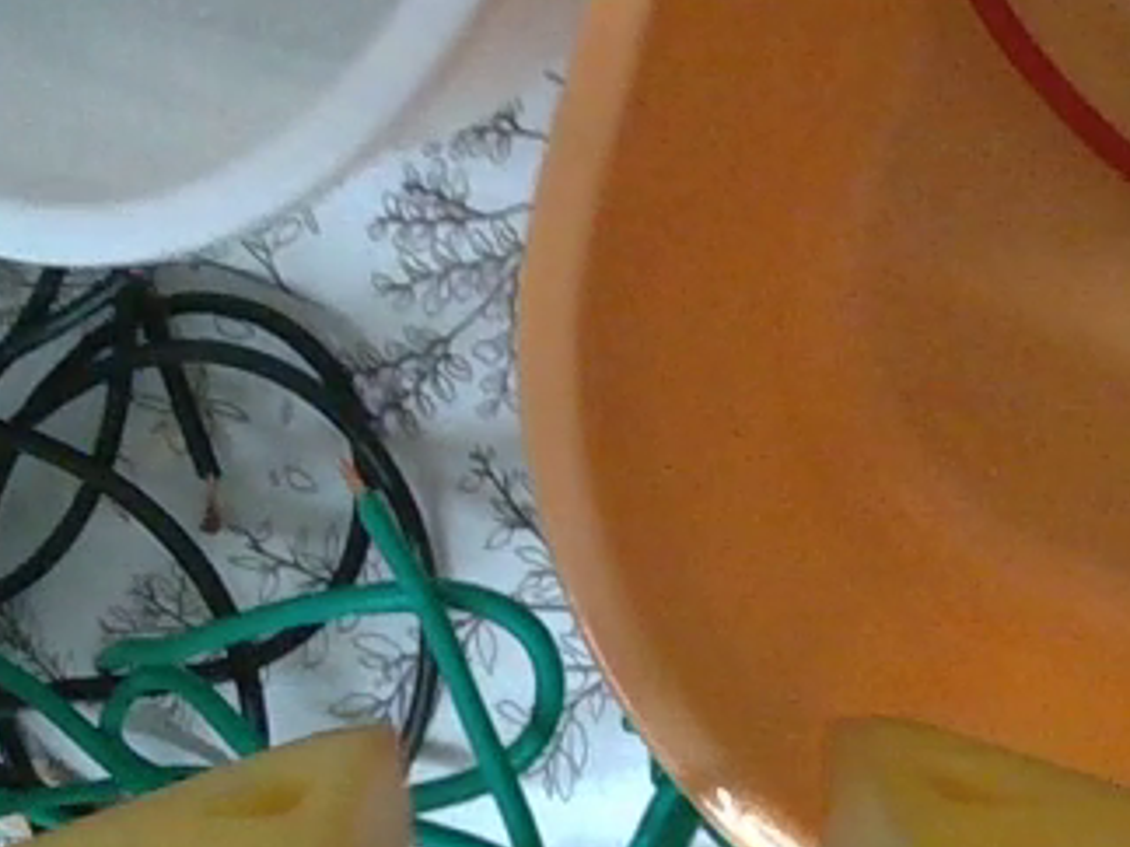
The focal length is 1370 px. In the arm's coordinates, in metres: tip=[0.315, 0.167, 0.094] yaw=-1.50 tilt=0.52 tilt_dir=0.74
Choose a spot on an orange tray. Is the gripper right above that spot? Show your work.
Orange tray: pixel (872, 236)
Where the gripper would land: (680, 712)
Gap right in the image ≈ 0.007 m
Gap up in the image ≈ 0.036 m
Image right, in the arm's axes = (cos(yaw), sin(yaw)) = (cos(-1.50), sin(-1.50)) = (0.071, -0.997)
Image up, in the arm's axes = (-sin(yaw), cos(yaw)) = (0.997, 0.071)
Move = gap right × image right + gap up × image up = 0.007 × (0.071, -0.997) + 0.036 × (0.997, 0.071) = (0.036, -0.004) m
Target = tip + move = (0.315, 0.167) + (0.036, -0.004) = (0.351, 0.163) m
Length of the move = √(0.036² + (-0.004)²) = 0.036 m
Lined up (within 0.02 m)? 0.036 ≥ 0.02, so no
